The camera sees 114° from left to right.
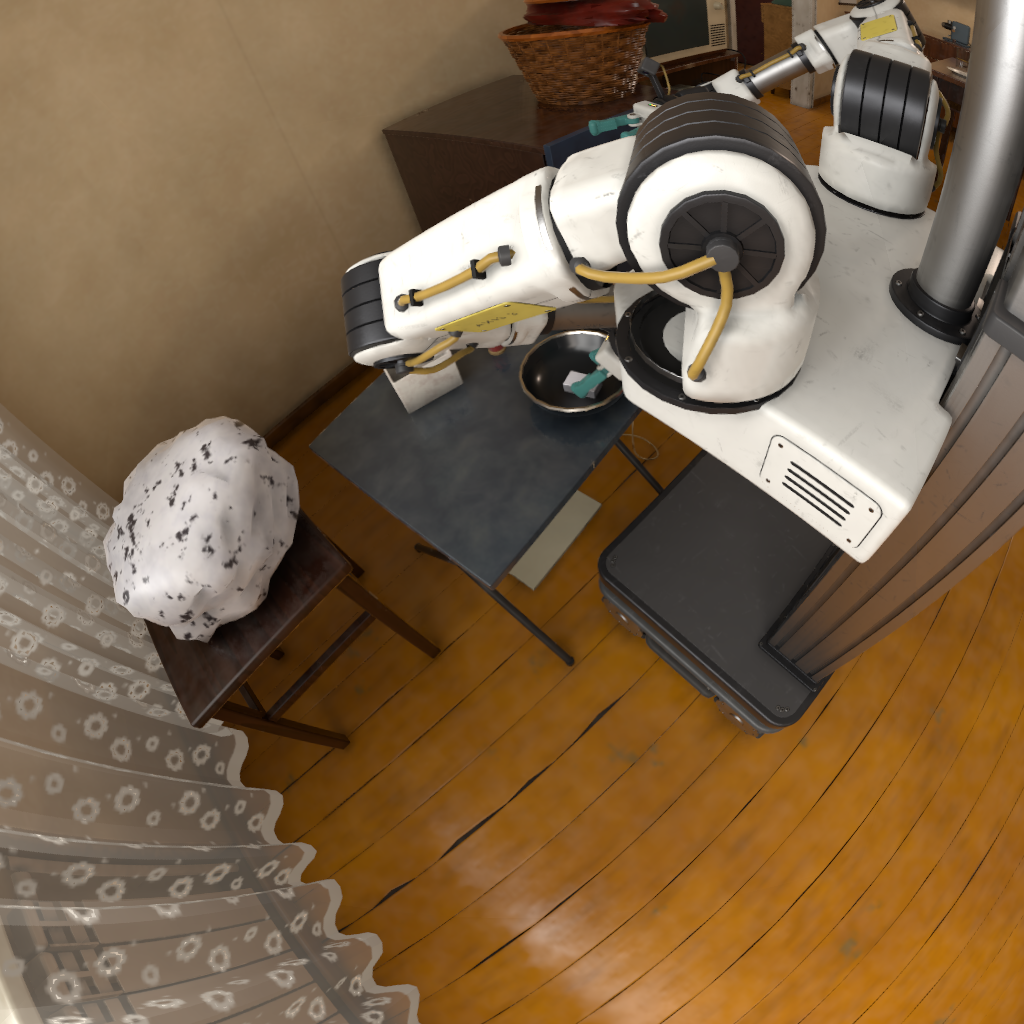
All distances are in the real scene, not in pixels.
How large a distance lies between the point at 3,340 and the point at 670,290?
1.449m

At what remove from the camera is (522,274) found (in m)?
0.267

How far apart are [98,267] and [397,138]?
84.8cm

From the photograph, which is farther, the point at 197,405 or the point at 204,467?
the point at 197,405

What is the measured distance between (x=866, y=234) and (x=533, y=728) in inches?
38.86

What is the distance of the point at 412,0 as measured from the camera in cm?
89.9

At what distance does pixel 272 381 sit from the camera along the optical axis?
1.443m

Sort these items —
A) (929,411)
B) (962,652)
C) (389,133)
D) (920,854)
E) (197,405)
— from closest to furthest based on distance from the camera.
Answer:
(929,411)
(920,854)
(962,652)
(389,133)
(197,405)

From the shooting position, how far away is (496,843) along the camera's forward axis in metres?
0.881

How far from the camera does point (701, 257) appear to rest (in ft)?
0.668

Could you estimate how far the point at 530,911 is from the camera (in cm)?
79.6

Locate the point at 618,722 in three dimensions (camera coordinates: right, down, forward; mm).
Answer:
(213, 420, 960)

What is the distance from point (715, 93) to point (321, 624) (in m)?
1.271

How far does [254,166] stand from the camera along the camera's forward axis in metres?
0.996

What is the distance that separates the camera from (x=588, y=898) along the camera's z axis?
791 mm

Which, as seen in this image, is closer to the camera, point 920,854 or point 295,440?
point 920,854

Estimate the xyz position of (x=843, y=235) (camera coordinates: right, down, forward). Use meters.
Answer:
(0.299, -0.249, 0.352)

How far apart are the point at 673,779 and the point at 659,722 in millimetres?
121

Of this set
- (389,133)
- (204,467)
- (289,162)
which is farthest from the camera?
(389,133)

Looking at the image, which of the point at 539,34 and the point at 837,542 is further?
the point at 539,34

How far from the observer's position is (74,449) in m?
1.071

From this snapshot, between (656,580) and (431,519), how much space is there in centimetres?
39.6

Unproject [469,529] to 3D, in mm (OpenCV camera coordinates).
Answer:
(-55, 23, 664)
